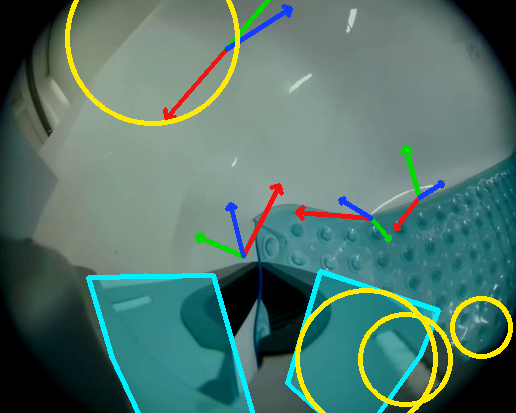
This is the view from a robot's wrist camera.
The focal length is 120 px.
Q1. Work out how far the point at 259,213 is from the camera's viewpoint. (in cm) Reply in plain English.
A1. About 13.6 cm.

